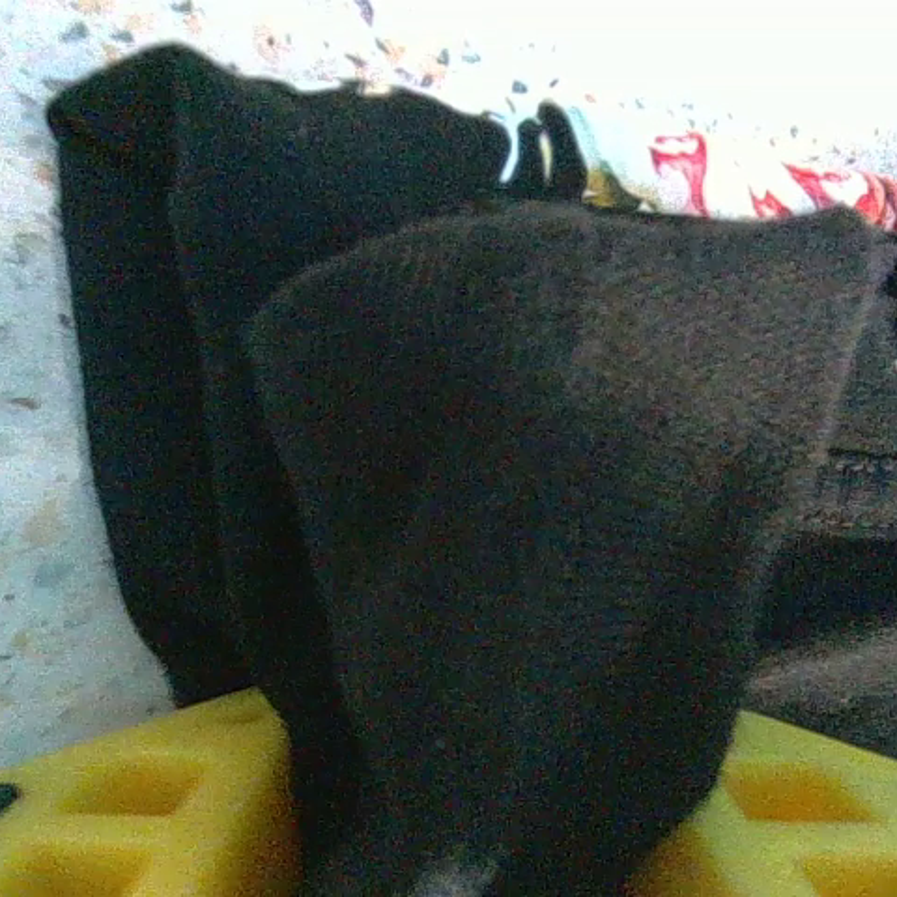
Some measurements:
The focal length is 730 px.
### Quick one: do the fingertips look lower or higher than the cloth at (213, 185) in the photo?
Lower.

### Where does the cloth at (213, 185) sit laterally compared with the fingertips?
2.2cm left.

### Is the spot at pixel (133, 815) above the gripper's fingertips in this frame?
No.

